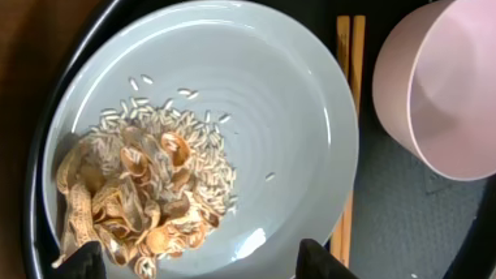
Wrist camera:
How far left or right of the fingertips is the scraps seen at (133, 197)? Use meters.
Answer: left 0.036 m
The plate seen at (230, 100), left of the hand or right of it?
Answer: right
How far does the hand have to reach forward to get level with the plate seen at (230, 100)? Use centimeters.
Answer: about 15.7 cm
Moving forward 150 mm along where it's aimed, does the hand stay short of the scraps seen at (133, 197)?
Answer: no
